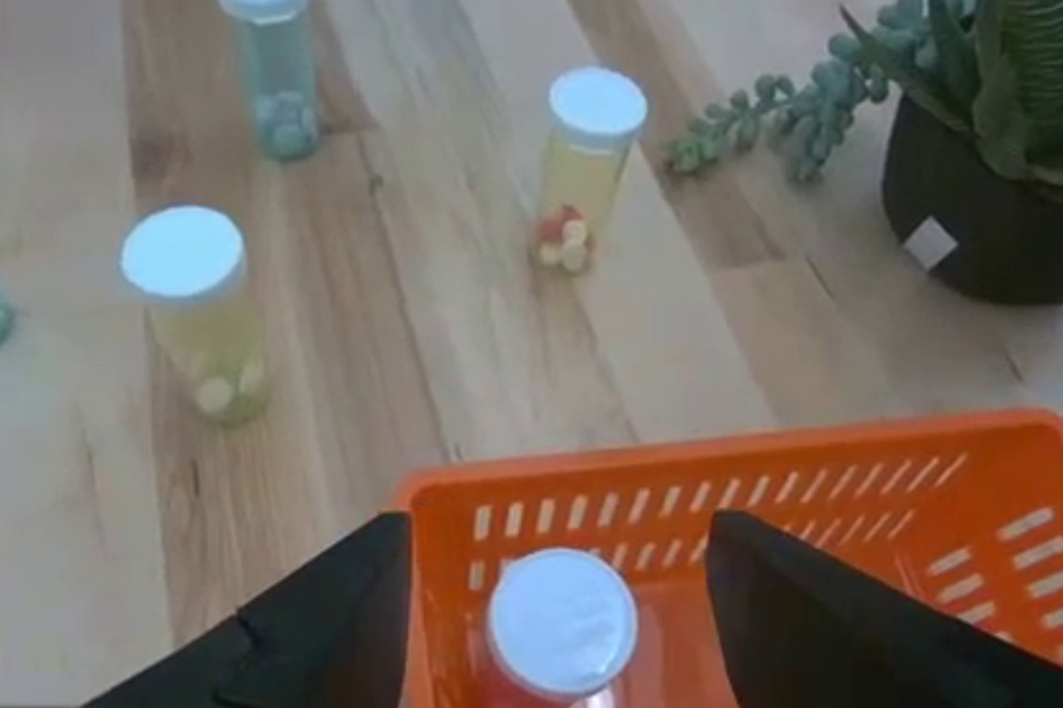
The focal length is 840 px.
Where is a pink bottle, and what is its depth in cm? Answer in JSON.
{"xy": [563, 616], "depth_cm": 14.7}
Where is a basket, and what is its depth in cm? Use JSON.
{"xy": [956, 501], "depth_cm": 20.4}
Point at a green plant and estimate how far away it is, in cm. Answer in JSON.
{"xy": [1025, 65], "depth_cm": 20.5}
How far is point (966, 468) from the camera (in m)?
0.195
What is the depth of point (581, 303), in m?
0.263
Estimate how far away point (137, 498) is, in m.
0.219
